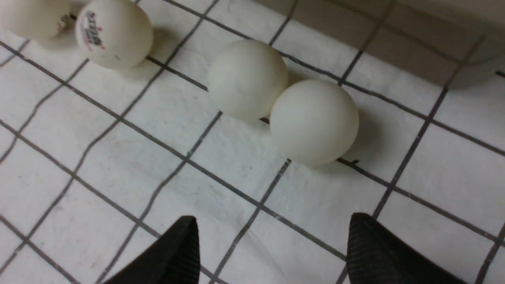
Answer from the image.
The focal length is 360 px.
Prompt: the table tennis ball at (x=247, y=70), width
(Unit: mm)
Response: 35 millimetres.

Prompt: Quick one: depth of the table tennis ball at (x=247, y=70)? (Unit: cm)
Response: 16.4 centimetres.

